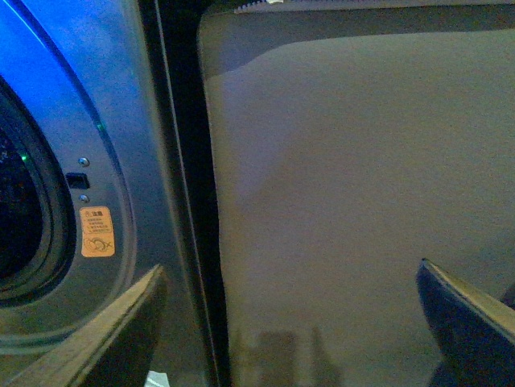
To be in line with the washing machine @ (x=95, y=211), the fingertips should slide 0.165 metres left.
Moving straight along its axis, the tool tip reaches the level of the washing machine @ (x=95, y=211) after 0.183 metres.
